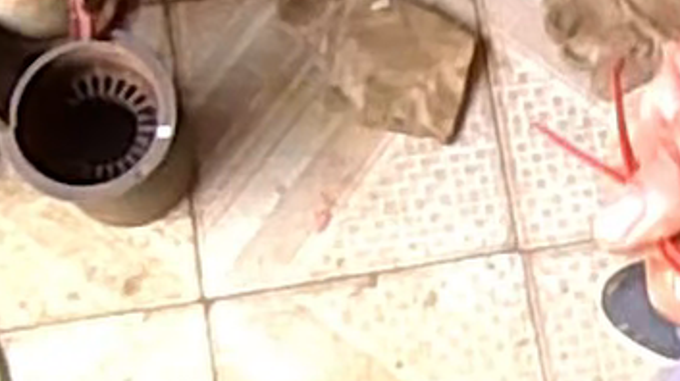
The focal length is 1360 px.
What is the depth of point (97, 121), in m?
1.144
